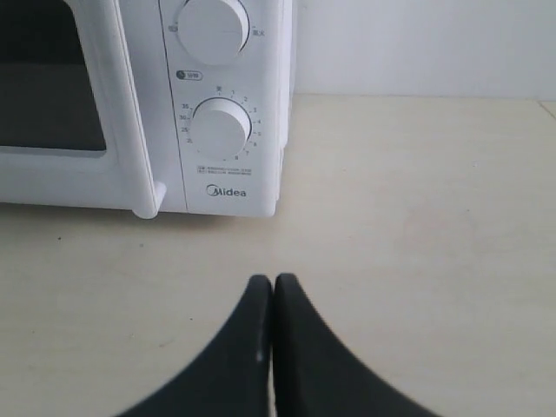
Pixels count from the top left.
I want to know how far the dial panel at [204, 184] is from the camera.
14.5 in

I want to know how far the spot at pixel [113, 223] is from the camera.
16.0 in

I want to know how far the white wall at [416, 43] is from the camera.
24.0 in

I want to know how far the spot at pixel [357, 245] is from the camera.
14.9 in

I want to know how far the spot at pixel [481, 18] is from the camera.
22.9 in

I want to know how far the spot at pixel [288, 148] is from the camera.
21.0 in

